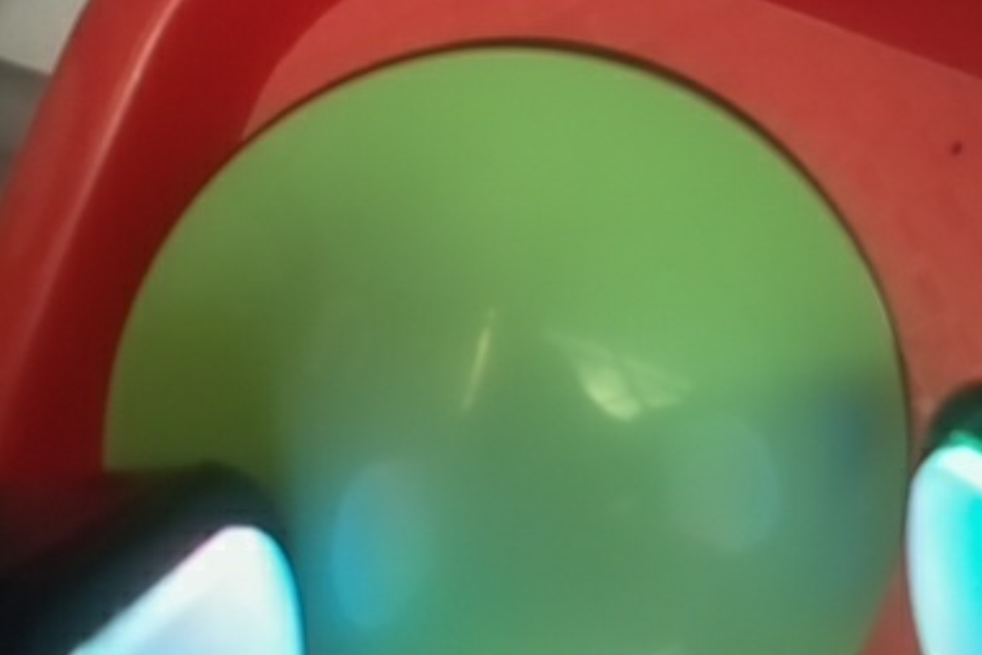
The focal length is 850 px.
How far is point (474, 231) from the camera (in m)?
0.07
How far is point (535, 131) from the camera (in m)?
0.07
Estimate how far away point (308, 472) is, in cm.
7.0
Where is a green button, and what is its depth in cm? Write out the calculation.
Pixel: (522, 379)
Edges: (108, 426), (903, 432)
Size in the image = √((903 - 108)² + (432 - 426)²) = 795 px
Actual size ≈ 6.9 cm
Distance = focal length × actual size / size in the image = 850 × 6.9 / 795 = 7.4 cm
